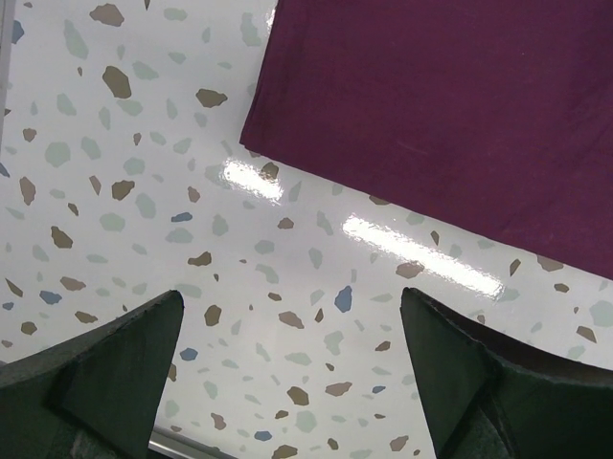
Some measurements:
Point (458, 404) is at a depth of 3.7 inches.
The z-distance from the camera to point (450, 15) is 7.9 inches.
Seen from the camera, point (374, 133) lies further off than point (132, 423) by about 4.8 inches.
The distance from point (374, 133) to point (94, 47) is 7.2 inches.
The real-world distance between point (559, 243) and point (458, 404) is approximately 7.5 inches.
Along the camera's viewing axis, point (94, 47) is 9.1 inches out.
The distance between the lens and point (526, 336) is 10.4 inches.
